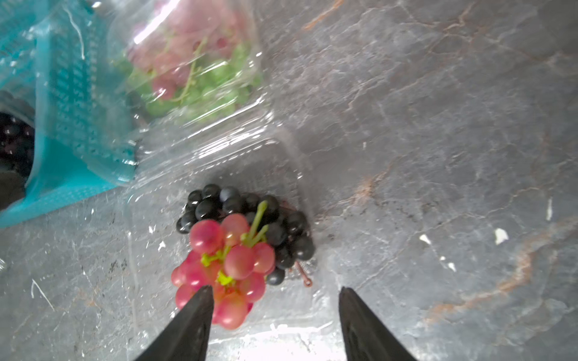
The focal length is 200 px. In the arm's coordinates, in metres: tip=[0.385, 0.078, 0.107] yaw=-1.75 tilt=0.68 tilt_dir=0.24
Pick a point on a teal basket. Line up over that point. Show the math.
Teal basket: at (57, 73)
Spot straight below the gripper: (312, 256)
Error right in the picture ≈ -0.200 m
Error up in the picture ≈ 0.146 m
Picture right, in the arm's axes = (cos(yaw), sin(yaw)) = (cos(-1.75), sin(-1.75)) = (-0.178, -0.984)
Picture up, in the arm's axes = (-sin(yaw), cos(yaw)) = (0.984, -0.178)
Move = error right × picture right + error up × picture up = -0.200 × (-0.178, -0.984) + 0.146 × (0.984, -0.178) = (0.179, 0.171) m
Target = tip + move = (0.385, 0.078) + (0.179, 0.171) = (0.564, 0.249) m
Distance to move = √(0.179² + 0.171²) = 0.248 m
Lined up to begin with (within 0.02 m)? 0.248 ≥ 0.02, so no
